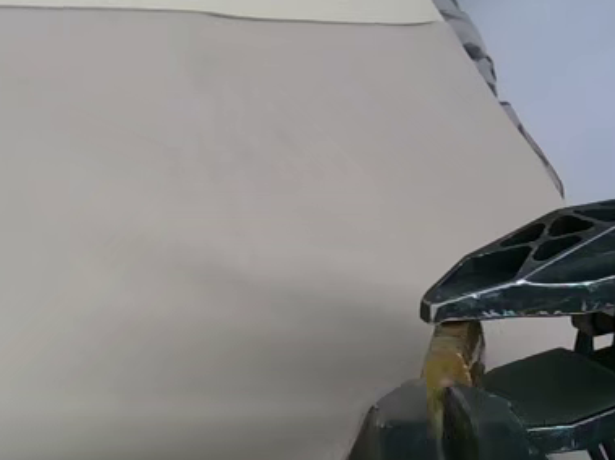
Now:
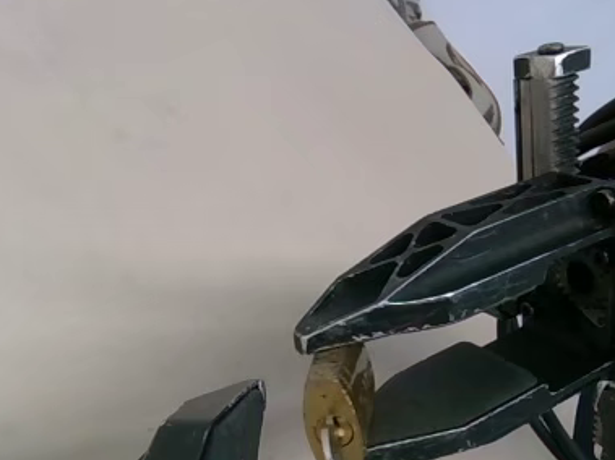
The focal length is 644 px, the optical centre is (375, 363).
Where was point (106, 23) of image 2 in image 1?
[238, 61]
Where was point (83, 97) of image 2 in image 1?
[215, 123]
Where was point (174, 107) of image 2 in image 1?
[289, 142]
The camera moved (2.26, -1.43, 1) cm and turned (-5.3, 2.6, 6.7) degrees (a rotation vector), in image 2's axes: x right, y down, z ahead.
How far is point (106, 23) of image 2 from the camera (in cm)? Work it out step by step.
Match in image 1: (238, 61)
Lens distortion: too large to triangulate
Estimated depth ≈ 29.8 cm
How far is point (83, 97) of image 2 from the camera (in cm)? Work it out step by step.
Match in image 1: (215, 123)
Lens distortion: small
With the camera's turn undone = (215, 123) rotated by (5.3, -2.6, -6.7) degrees = (145, 72)
Disparity in x = 145 − 83 = 62 px
Pixels from centre = 145 − 375 = -230 px
Depth = (focal length × move right − pixels from centre × move ahead) / disparity = (644 × 2.26 − (-230) × 1) / 62 = (1455.44 − (-230)) / 62 = 1685.44 / 62 = 27.2 cm
